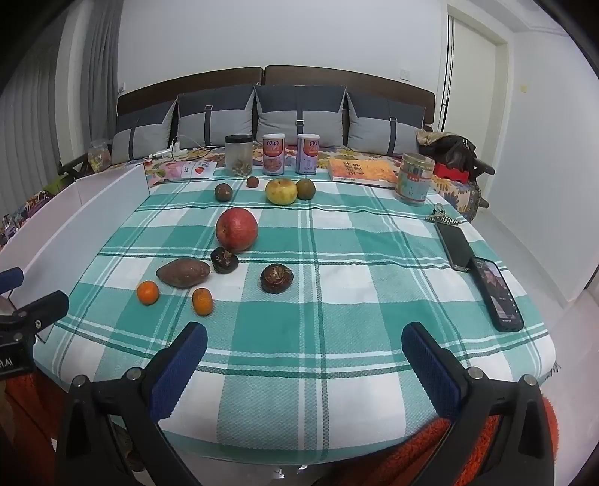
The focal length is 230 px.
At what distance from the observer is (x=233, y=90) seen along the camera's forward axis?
1.153 metres

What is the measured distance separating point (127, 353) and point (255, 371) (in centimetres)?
15.9

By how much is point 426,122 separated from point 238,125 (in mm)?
1363

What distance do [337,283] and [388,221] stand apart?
22.9 centimetres

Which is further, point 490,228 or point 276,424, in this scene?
point 490,228

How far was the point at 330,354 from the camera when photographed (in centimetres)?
22.9

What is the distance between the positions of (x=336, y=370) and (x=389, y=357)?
0.063m

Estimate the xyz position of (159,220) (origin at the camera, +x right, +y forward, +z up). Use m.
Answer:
(-0.313, 0.428, 0.080)

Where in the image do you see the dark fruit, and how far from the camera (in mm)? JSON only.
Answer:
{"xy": [277, 277], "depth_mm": 288}

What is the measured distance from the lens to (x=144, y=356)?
0.197m

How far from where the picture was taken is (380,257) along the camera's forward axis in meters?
0.363

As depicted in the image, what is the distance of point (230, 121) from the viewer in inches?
47.99

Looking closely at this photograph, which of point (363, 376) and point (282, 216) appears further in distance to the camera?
point (282, 216)

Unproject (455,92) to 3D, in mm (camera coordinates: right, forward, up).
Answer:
(1418, 1372, 1531)

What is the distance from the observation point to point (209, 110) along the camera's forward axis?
116.2 cm

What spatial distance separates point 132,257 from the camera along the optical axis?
32.8 centimetres

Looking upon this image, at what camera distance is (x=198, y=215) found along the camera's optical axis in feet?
1.446

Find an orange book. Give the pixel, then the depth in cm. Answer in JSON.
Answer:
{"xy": [361, 170], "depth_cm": 65.1}

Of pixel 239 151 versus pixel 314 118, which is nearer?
pixel 239 151
